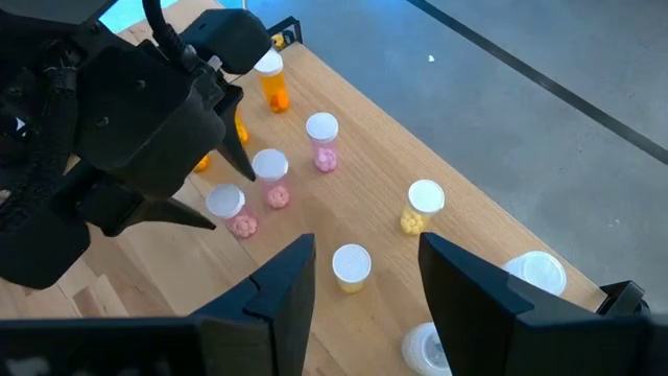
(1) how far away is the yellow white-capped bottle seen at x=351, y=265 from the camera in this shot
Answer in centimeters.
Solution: 22.8 cm.
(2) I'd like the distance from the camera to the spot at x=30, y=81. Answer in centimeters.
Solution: 16.1 cm.
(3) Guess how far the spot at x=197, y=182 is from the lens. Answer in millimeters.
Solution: 327 mm.
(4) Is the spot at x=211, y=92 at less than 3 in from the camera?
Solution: No.
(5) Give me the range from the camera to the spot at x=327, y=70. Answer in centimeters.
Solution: 38.7 cm.
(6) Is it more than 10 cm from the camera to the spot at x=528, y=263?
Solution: Yes.
